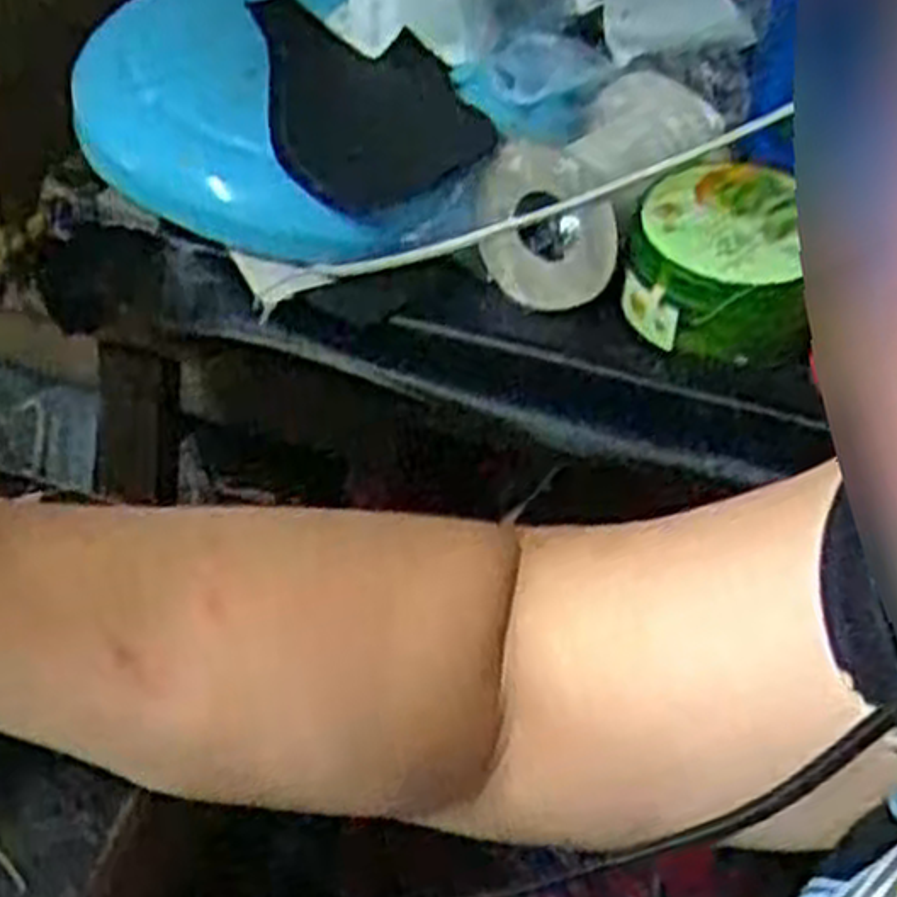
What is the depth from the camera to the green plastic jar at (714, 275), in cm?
66.9
